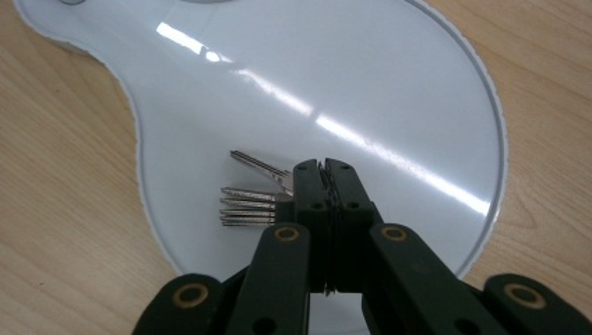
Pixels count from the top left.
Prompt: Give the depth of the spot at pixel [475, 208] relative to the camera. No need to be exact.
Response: 14 cm.

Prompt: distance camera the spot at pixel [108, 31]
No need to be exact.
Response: 14 cm.

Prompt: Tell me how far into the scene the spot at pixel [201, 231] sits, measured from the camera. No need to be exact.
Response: 14 cm.

